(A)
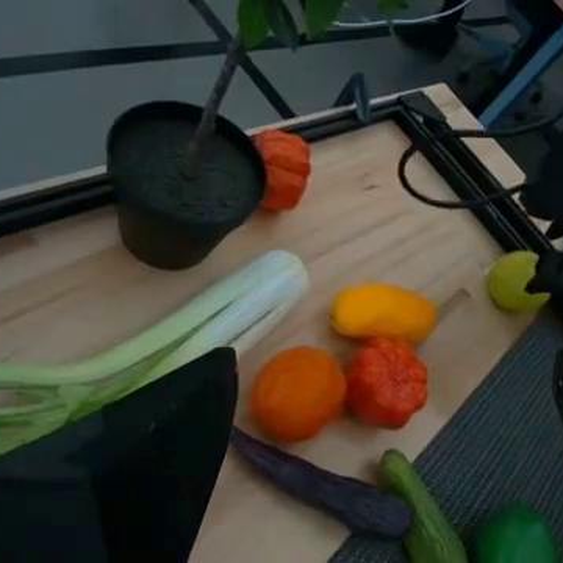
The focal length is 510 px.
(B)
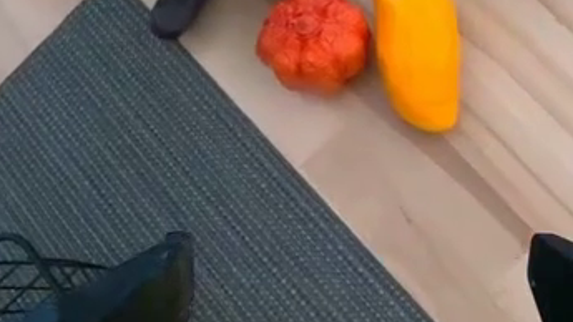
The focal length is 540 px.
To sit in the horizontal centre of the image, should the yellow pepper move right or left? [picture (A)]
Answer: left
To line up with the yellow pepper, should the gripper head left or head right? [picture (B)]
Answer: right
